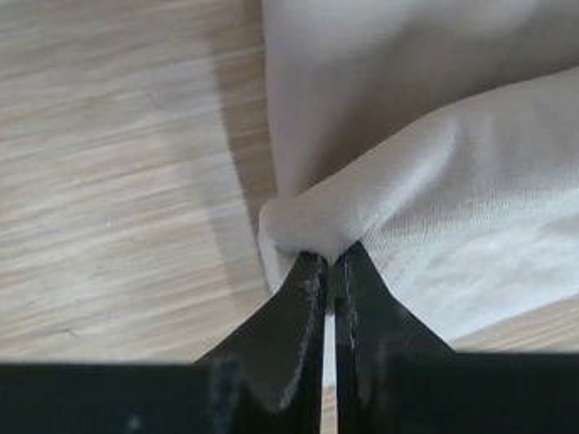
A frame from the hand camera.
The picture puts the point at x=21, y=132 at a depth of 16.8 centimeters.
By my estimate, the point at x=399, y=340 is 8.6 centimeters from the camera.
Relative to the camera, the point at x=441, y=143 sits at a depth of 15.0 centimeters.
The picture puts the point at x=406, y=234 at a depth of 14.6 centimeters.
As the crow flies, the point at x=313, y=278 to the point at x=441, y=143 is 5.5 centimeters.
